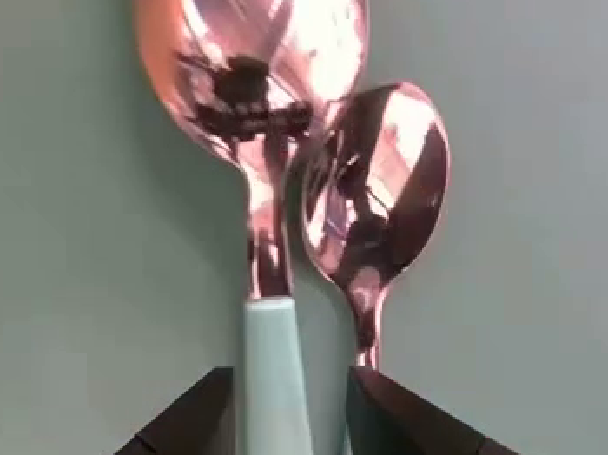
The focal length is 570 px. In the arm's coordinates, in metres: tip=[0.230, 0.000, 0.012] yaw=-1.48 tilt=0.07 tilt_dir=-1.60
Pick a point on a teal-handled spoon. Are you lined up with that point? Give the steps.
Teal-handled spoon: at (271, 341)
Going straight down, the gripper lands at: (286, 334)
Gap right in the image ≈ -0.004 m
Gap up in the image ≈ -0.002 m
Image right, in the arm's axes = (cos(yaw), sin(yaw)) = (cos(-1.48), sin(-1.48)) = (0.091, -0.996)
Image up, in the arm's axes = (-sin(yaw), cos(yaw)) = (0.996, 0.091)
Move = gap right * image right + gap up * image up = -0.004 * (0.091, -0.996) + (-0.002) * (0.996, 0.091) = (-0.002, 0.004) m
New position = tip + move = (0.230, 0.000) + (-0.002, 0.004) = (0.228, 0.004) m
Distance to move = sqrt((-0.002)^2 + 0.004^2) = 0.004 m
Lined up (within 0.02 m)? 0.004 < 0.02, so yes
